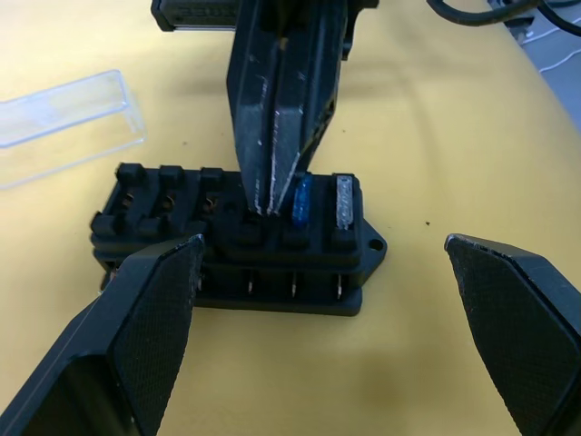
Of the surface at column 118, row 285 and the blue fuse near column 303, row 200, the camera is farther from the blue fuse near column 303, row 200.
Of the fuse box near column 238, row 241 and the surface at column 575, row 130, the camera is farther from the surface at column 575, row 130.
Of the surface at column 195, row 217 and the surface at column 236, row 103, the camera is farther from the surface at column 195, row 217.
Of the surface at column 99, row 284 and the grey fuse near column 345, row 202, the camera is farther from the surface at column 99, row 284.
